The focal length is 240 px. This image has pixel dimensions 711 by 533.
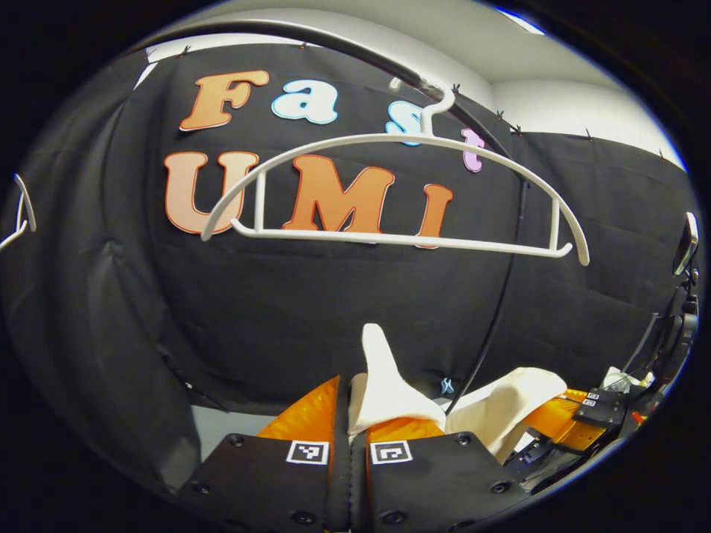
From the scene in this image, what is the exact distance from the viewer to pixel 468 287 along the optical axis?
1019 mm

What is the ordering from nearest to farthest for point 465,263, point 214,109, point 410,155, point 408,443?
point 408,443, point 214,109, point 410,155, point 465,263

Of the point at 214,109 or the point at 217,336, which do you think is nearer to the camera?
the point at 214,109

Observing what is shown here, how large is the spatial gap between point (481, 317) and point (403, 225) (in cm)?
76.3

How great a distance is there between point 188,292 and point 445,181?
1066 mm

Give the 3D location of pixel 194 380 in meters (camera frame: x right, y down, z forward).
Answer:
(-0.784, 0.630, 0.831)

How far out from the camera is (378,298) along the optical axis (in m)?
0.903

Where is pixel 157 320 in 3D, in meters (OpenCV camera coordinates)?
(-0.790, 0.242, 0.677)

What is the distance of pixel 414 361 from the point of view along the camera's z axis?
111.9cm

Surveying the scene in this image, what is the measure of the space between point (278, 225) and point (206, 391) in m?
1.036

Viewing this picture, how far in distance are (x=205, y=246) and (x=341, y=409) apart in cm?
76.4

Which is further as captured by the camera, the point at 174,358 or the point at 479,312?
the point at 479,312

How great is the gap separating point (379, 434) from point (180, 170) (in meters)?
0.838

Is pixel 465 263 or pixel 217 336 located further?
pixel 465 263

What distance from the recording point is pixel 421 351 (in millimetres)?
1100

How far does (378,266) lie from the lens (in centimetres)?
85.3

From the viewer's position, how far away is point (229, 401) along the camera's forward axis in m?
0.935

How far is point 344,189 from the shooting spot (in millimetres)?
728

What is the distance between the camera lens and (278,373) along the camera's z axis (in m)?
0.931

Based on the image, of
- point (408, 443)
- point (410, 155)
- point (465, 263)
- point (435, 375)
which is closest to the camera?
point (408, 443)

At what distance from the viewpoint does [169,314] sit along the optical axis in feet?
2.297

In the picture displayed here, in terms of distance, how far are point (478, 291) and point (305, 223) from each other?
0.874 metres

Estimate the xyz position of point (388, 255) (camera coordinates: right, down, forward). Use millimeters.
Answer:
(119, -44, 847)
